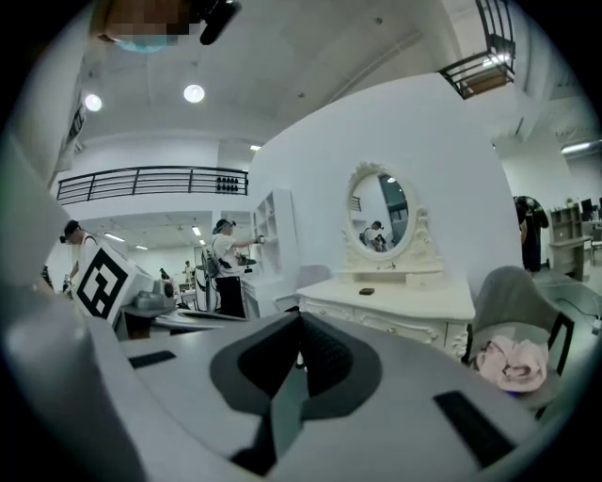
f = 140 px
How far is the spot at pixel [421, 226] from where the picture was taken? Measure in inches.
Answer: 26.0 in
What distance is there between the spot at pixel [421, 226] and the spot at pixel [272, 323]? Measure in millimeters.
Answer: 908 mm
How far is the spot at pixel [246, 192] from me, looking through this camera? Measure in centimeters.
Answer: 367.1 cm
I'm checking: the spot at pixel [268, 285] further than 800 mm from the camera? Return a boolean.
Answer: true
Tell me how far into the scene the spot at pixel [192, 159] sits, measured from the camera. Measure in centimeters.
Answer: 313.3 cm
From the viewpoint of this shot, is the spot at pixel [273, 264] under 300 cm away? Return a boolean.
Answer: true
